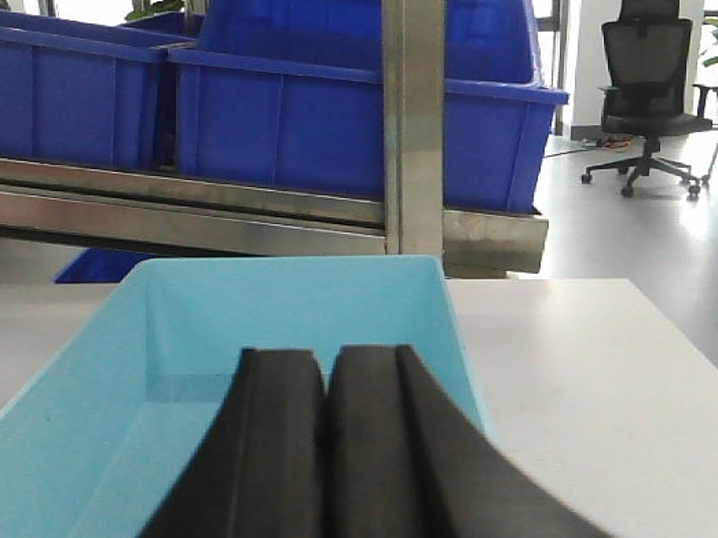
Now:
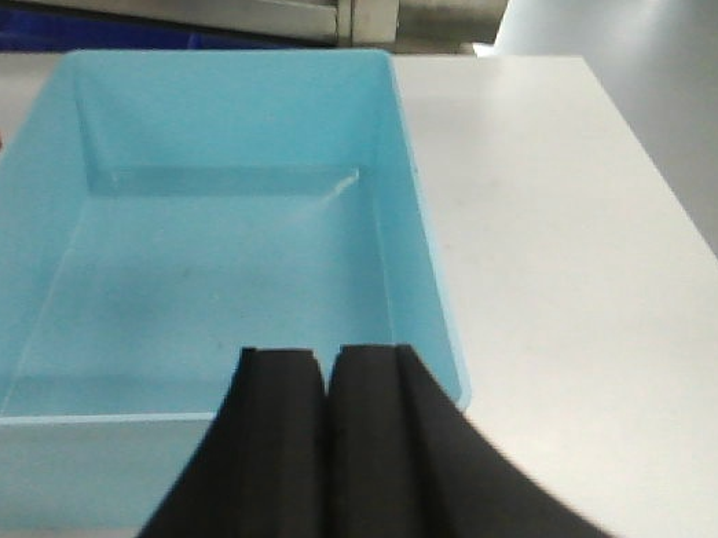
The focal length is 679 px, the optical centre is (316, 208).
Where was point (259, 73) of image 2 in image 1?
[315, 279]
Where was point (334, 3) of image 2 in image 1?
[384, 233]
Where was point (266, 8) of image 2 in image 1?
[320, 237]
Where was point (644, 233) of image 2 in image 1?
out of view
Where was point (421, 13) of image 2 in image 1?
[465, 244]
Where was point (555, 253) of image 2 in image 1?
[628, 457]
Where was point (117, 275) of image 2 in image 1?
[170, 475]
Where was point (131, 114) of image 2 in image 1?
[194, 320]
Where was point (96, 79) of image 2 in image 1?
[167, 286]
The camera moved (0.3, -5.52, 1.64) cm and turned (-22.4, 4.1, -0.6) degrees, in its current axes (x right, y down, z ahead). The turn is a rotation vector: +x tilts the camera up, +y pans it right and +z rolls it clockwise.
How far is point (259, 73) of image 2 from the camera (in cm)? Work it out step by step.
Match in image 1: (315, 279)
Lens distortion: small
Corrected for the turn = (315, 279) rotated by (22.4, -4.1, 0.6) degrees = (265, 7)
Shift in y = 7 - 73 = -66 px
Pixels from centre = 7 - 208 = -201 px
Depth = (focal length · move down - pixels from centre · move ahead) / shift = (679 · (-5.52) - (-201) · 1.64) / (-66) = (-3748.08 - (-329.64)) / (-66) = -3418.44 / (-66) = 51.8 cm
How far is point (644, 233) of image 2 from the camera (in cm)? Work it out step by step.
Match in image 1: out of view, so can't triangulate
Depth ≈ 51.6 cm
